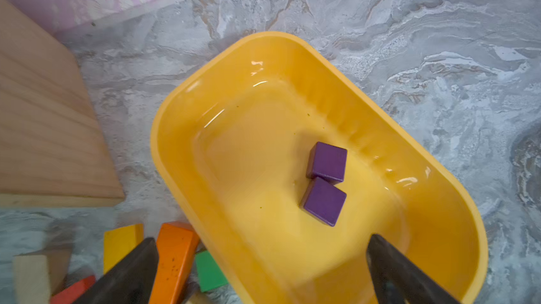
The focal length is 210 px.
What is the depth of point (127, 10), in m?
0.31
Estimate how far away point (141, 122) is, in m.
0.25
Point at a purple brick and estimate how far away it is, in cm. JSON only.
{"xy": [323, 199], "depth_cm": 18.5}
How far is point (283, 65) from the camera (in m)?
0.23
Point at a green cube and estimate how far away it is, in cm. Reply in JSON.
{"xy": [211, 277], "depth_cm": 18.3}
